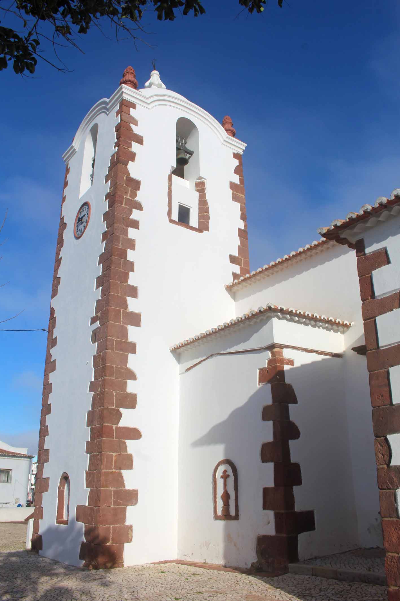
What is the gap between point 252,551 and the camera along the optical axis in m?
6.99

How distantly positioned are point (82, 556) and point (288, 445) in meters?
3.74

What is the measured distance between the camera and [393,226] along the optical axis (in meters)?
5.03

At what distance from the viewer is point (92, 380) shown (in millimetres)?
8876

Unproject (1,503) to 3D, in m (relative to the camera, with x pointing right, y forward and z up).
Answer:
(-11.19, 29.17, -11.43)

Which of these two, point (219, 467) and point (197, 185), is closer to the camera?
point (219, 467)

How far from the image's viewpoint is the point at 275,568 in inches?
259

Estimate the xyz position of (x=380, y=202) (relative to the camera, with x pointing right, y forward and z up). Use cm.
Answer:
(175, 500, 95)

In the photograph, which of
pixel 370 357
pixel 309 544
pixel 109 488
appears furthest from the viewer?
pixel 109 488

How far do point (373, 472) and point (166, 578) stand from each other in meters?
3.20

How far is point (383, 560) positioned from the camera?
6.39 meters

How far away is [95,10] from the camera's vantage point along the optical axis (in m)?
4.03

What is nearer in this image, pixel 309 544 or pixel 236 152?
pixel 309 544

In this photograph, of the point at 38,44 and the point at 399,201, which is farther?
the point at 399,201

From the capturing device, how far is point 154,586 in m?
6.42

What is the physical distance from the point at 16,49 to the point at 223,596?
562 cm

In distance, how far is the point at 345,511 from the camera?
7.40 m

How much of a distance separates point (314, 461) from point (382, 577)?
6.51ft

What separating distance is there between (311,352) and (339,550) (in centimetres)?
275

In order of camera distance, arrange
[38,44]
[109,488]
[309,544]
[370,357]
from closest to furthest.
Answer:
[38,44], [370,357], [309,544], [109,488]

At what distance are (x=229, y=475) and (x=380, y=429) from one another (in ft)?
12.1

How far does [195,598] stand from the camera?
5635mm

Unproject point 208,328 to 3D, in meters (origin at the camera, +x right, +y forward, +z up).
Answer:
(0.18, 10.46, -0.56)
